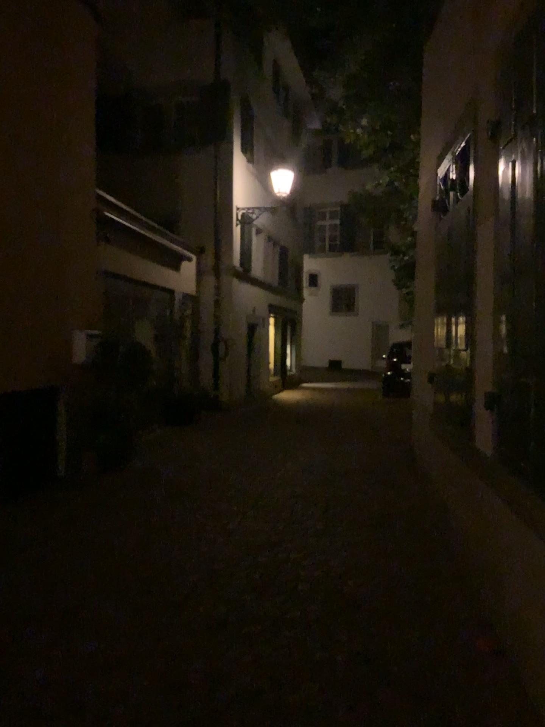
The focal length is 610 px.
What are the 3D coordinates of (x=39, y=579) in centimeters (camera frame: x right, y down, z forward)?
(-142, 137, 374)

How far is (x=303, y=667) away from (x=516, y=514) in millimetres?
1293

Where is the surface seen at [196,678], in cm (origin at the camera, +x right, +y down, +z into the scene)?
(-34, 147, 277)

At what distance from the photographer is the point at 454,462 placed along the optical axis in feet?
14.5

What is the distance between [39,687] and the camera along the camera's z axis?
2.66m

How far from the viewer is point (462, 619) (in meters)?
3.29

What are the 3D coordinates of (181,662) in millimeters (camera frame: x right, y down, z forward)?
(-427, 1459, 2906)

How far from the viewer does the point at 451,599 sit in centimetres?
353

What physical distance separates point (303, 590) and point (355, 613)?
40 centimetres

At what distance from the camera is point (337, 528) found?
4836mm

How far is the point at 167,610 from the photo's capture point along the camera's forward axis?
3408 mm

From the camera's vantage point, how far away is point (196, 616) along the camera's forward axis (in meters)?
3.35

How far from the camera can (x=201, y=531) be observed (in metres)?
4.75

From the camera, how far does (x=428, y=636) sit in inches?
123
